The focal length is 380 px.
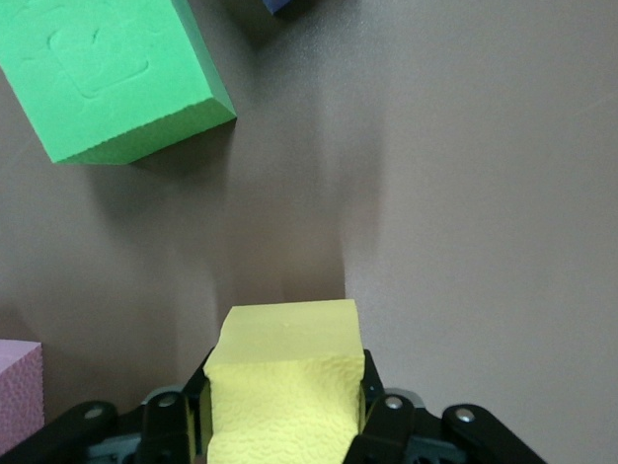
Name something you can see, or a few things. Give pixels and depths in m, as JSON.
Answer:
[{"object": "yellow block", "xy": [285, 375], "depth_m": 0.125}]

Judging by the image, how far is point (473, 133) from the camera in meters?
0.19

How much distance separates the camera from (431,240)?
0.20m

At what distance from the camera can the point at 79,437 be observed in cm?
9.0

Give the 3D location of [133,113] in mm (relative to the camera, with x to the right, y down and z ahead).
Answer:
(-59, -40, 129)

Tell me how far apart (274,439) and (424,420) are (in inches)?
2.05

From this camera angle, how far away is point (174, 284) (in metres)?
0.20

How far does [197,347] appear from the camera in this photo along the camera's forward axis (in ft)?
0.68

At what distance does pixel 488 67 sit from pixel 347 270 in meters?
0.12

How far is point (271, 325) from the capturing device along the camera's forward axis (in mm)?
151

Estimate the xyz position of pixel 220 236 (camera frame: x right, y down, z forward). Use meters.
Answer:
(-0.045, 0.002, 0.197)

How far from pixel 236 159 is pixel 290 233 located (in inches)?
1.81

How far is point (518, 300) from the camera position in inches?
8.32

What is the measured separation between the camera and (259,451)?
125mm

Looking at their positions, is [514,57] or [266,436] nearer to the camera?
[266,436]

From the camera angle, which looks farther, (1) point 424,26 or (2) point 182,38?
(1) point 424,26

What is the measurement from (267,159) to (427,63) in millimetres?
92

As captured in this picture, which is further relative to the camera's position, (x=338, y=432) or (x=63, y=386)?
(x=63, y=386)
